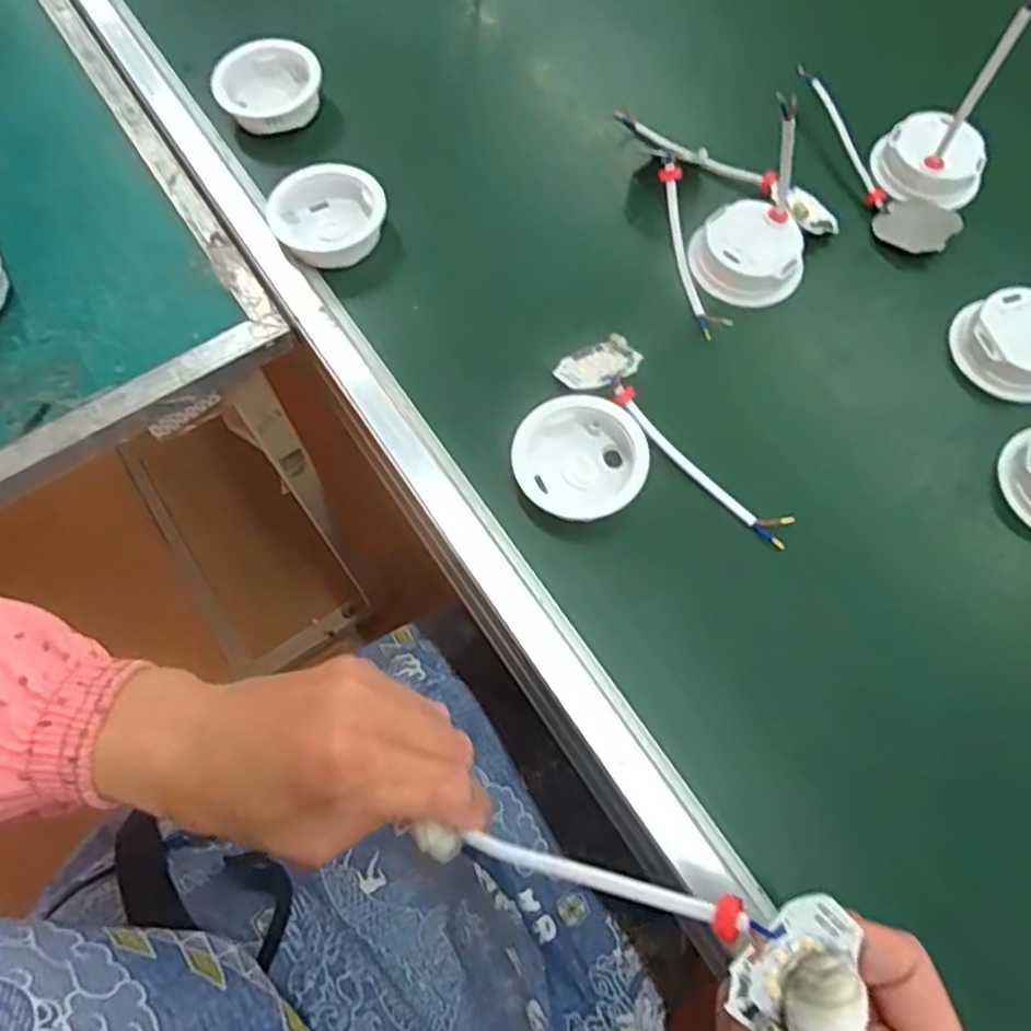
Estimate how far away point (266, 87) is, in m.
0.501
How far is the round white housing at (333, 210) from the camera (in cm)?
47.5
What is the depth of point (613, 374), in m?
0.400
